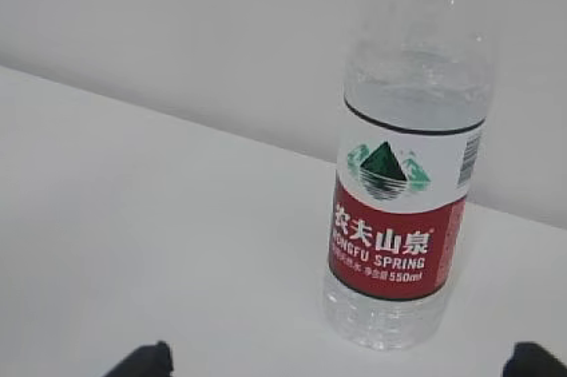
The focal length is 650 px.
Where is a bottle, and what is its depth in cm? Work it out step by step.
Position in the image: (419, 67)
Edges: (342, 133), (478, 148)
Span in the image = √((478 - 342)² + (148 - 133)²) = 137 px
Physical span ≈ 5.9 cm
Depth = focal length × physical span / span in the image = 650 × 5.9 / 137 = 28.0 cm
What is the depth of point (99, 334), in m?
0.328
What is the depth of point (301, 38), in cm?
48.1
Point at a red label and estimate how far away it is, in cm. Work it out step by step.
Position in the image: (388, 256)
Edges: (330, 235), (452, 252)
Span in the image = √((452 - 330)² + (252 - 235)²) = 123 px
Physical span ≈ 5.9 cm
Depth = focal length × physical span / span in the image = 650 × 5.9 / 123 = 31.2 cm
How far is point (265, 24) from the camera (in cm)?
48.7
